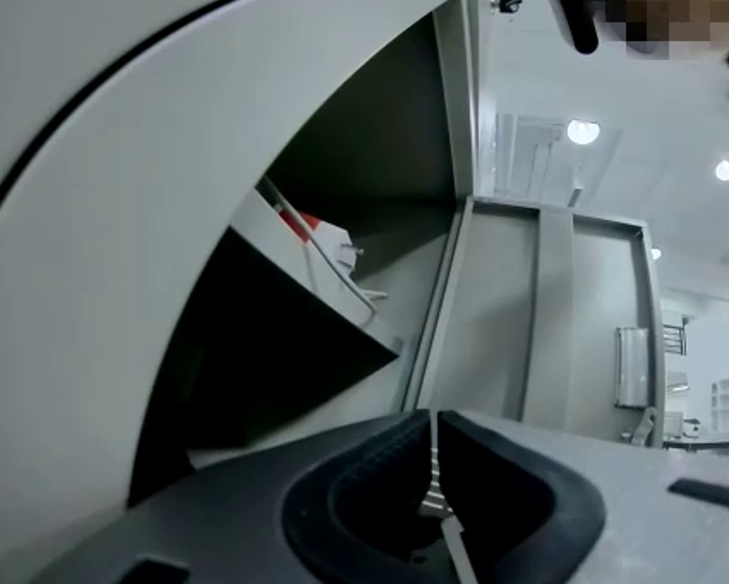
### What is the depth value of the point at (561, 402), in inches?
7.4 in

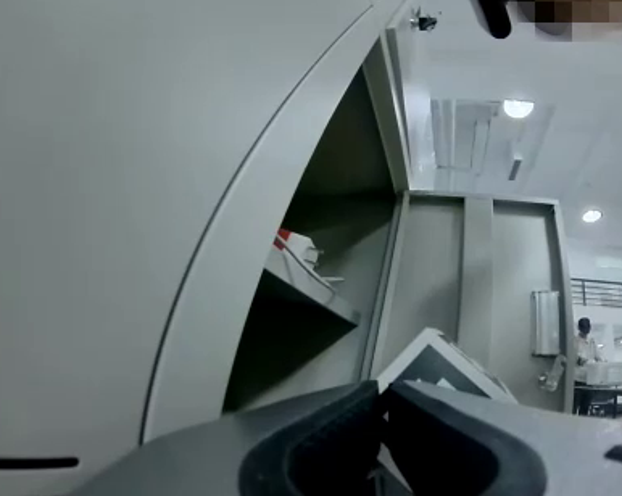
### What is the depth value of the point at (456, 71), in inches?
44.3 in

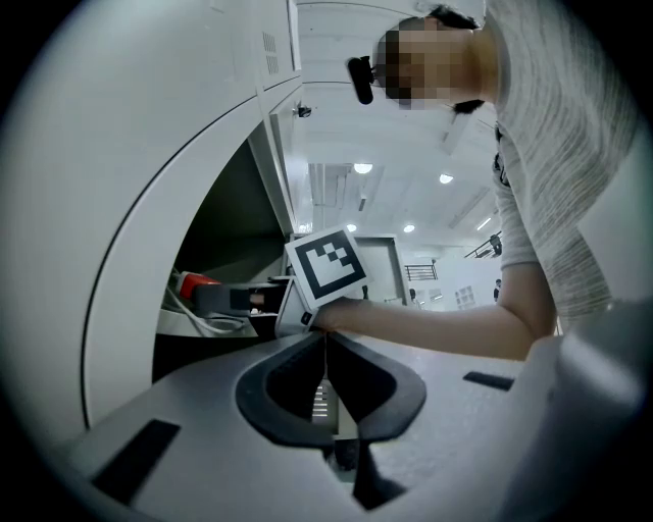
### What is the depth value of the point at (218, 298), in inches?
5.2 in

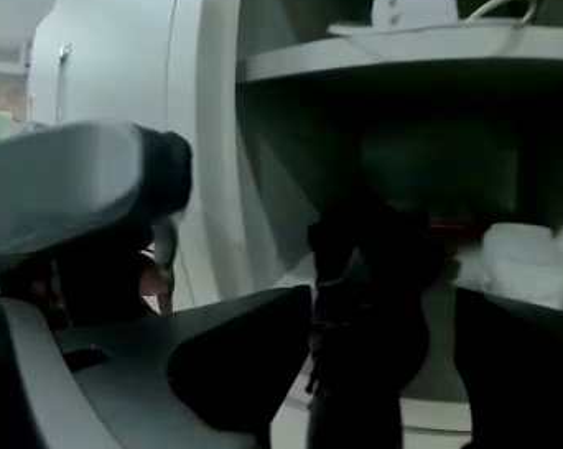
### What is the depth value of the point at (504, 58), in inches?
3.1 in

